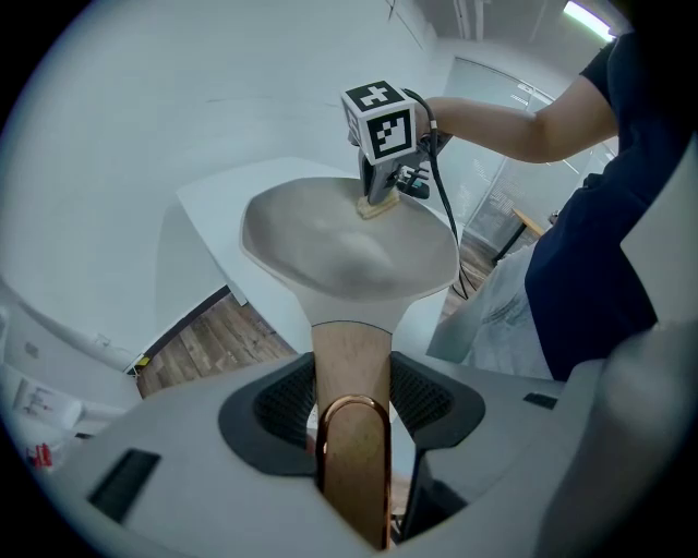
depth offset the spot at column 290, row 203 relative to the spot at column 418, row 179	-1.817 m.
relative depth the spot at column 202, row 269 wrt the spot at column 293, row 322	0.543 m.
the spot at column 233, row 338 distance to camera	0.811 m.
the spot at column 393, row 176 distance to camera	0.233 m.
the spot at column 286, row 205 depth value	0.266 m.
